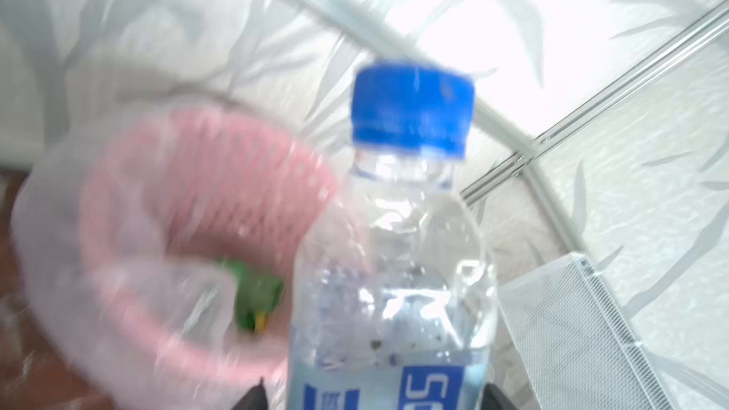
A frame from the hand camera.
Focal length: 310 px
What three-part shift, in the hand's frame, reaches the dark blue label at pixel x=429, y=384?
0.014 m right, then 0.022 m up, then 0.010 m back
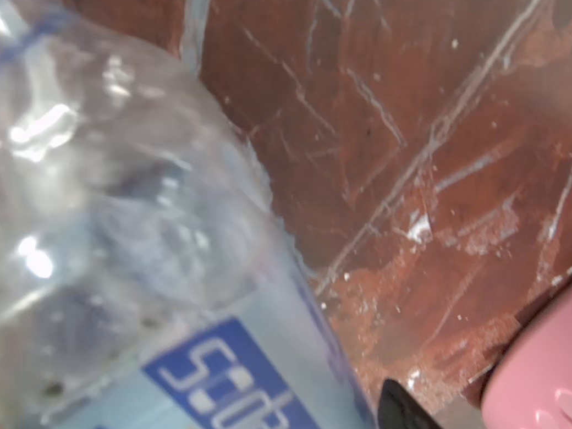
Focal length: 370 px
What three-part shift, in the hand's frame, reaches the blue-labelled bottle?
0.006 m left, then 0.033 m up, then 0.019 m back
